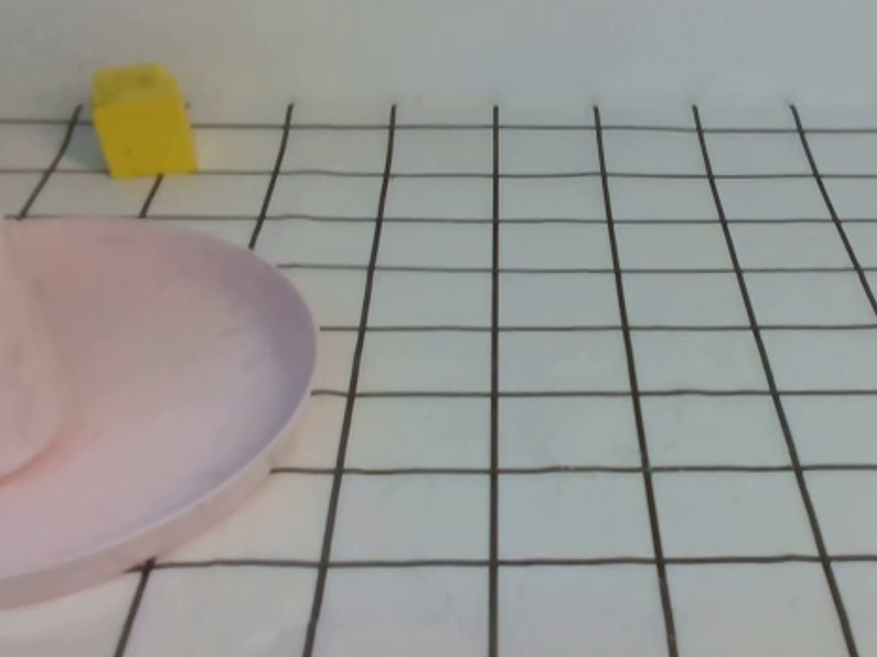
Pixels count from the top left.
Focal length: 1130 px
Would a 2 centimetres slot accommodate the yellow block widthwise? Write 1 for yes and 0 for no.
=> 0
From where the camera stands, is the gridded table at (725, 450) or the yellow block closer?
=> The gridded table.
